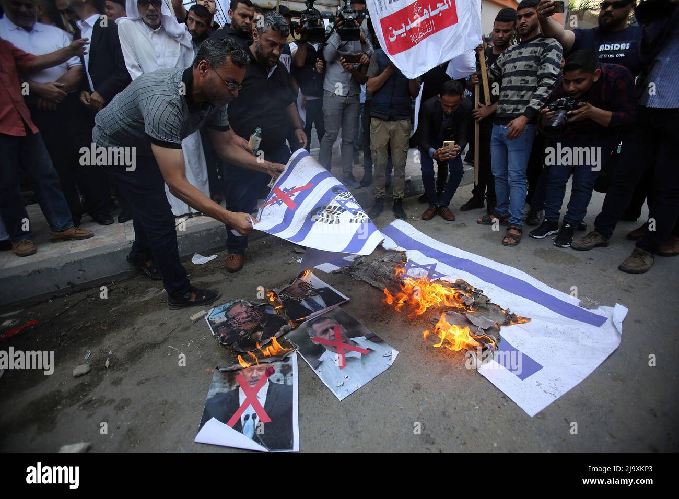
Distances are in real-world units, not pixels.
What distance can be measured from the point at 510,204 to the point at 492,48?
218cm

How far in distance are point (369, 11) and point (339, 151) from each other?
14.9ft

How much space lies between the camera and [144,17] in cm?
365

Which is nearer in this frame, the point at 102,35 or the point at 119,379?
the point at 119,379

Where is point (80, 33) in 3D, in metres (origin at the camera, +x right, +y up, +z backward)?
(-3.11, 2.60, -3.95)

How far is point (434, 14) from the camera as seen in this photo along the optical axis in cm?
378

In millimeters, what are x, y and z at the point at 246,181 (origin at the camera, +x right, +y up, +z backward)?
(-1004, 733, -3566)

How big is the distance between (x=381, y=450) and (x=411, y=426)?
0.75ft

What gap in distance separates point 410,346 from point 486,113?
3.40m

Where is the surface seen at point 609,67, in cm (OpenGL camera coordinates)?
(281, 189, -343)

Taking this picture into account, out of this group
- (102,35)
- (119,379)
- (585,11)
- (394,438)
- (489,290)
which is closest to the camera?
(394,438)

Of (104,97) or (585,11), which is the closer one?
(104,97)

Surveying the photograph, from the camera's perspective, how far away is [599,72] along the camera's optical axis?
3396 mm

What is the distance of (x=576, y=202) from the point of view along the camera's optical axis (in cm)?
388

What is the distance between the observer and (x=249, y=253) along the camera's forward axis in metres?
4.07

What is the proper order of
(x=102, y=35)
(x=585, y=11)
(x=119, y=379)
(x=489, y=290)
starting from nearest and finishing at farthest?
1. (x=119, y=379)
2. (x=489, y=290)
3. (x=102, y=35)
4. (x=585, y=11)

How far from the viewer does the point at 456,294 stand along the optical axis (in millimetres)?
2922

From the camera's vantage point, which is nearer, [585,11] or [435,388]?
[435,388]

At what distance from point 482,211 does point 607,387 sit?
3438 mm

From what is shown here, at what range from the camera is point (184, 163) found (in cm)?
227

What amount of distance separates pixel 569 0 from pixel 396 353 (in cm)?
1096

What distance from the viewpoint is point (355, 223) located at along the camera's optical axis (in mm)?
2361

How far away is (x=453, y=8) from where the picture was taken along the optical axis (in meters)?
3.70
